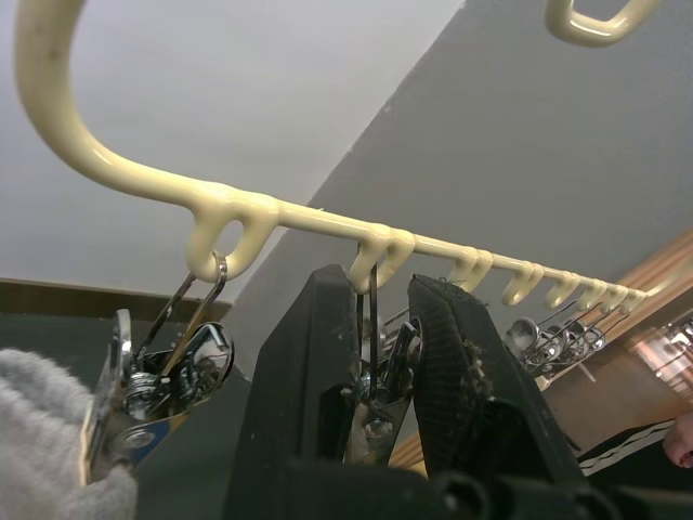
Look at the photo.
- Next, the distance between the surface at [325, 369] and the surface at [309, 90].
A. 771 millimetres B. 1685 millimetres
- A
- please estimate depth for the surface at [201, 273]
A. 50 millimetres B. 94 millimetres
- B
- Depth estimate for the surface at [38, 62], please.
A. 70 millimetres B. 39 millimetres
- A
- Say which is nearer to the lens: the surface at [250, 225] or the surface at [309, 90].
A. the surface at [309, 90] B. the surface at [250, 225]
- B
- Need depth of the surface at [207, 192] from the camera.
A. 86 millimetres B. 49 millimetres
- A
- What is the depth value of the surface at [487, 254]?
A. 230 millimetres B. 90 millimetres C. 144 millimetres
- C
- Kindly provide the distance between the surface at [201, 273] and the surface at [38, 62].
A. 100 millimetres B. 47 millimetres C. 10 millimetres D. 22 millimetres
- B
